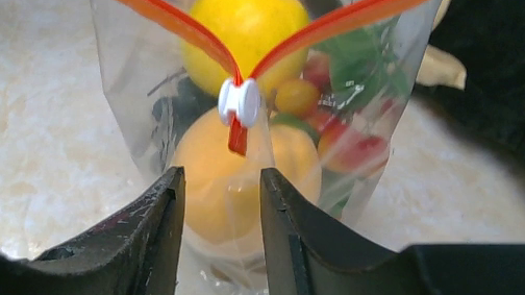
What's the forward offset of the yellow ball near 246,10 from the fingertips along the tool axis? Along the gripper's pointing direction, the yellow ball near 246,10 lies ahead of the fingertips by 11.0 centimetres.
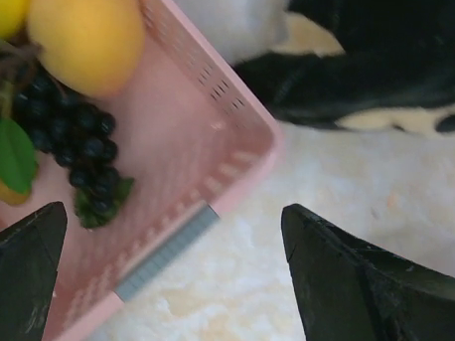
What's the forward offset of the basket near 197,138 from the fingertips along the tool axis? Along the gripper's pointing direction, the basket near 197,138 lies ahead of the fingertips by 14.0 centimetres.
